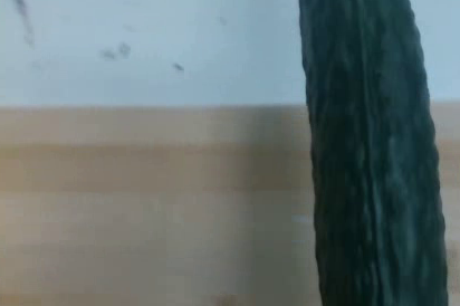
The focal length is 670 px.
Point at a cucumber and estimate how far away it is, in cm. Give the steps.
Location: (379, 220)
Opposite edges: (315, 222), (442, 213)
Span in the image = √((442 - 315)² + (222 - 213)²) = 127 px
True span ≈ 3.0 cm
Depth = focal length · true span / span in the image = 670 · 3.0 / 127 = 15.8 cm
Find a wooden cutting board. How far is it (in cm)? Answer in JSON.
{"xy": [147, 233], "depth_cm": 29.6}
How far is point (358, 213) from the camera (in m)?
0.15
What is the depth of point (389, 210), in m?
0.15
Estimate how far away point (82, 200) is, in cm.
30.1
